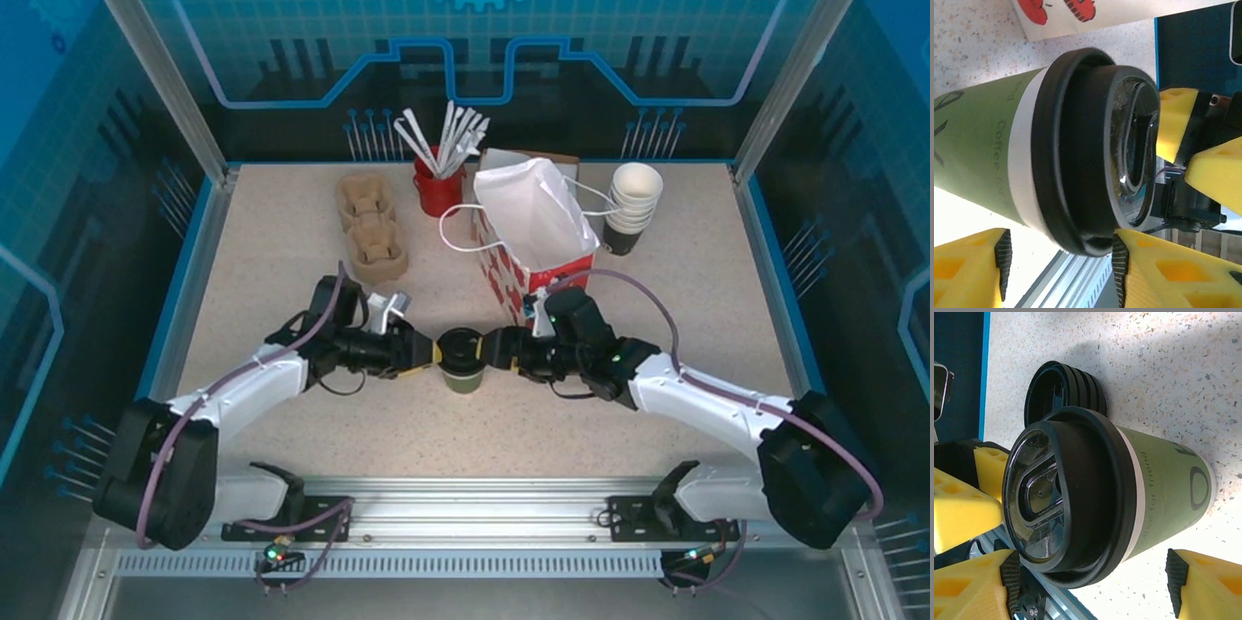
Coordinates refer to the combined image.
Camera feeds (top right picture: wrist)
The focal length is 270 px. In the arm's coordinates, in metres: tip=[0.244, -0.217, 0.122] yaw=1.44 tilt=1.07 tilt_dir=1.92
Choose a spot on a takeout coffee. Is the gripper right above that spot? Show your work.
Takeout coffee: at (976, 158)
Going straight down, the gripper lands at: (1060, 241)
Gap right in the picture ≈ -0.004 m
Gap up in the picture ≈ 0.028 m
Picture right, in the arm's axes = (cos(yaw), sin(yaw)) = (cos(1.44), sin(1.44)) = (0.130, 0.991)
Picture up, in the arm's axes = (-sin(yaw), cos(yaw)) = (-0.991, 0.130)
Move = gap right · picture right + gap up · picture up = -0.004 · (0.130, 0.991) + 0.028 · (-0.991, 0.130) = (-0.028, 0.000) m
Target = tip + move = (0.244, -0.217) + (-0.028, 0.000) = (0.216, -0.217) m
Distance to move = √((-0.028)² + 0.000²) = 0.028 m
Lined up (within 0.02 m)? 0.028 ≥ 0.02, so no
